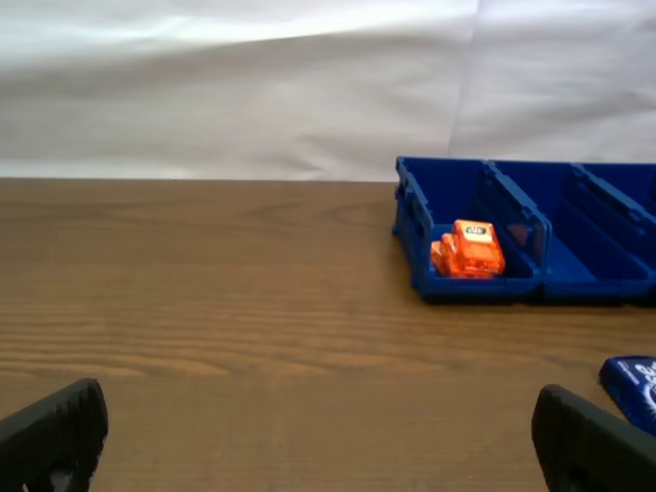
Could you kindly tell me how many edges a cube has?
A cube has twelve edges.

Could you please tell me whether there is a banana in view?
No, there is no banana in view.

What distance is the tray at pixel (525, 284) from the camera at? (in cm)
37.7 cm

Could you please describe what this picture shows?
A wooden surface holds a blue compartmented tray with a small orange object in it, with a blue item at the right edge, a white backdrop behind and two dark gripper fingers in the foreground.

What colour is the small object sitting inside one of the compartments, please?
Bright orange

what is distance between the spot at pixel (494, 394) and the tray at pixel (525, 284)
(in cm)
10.6 cm

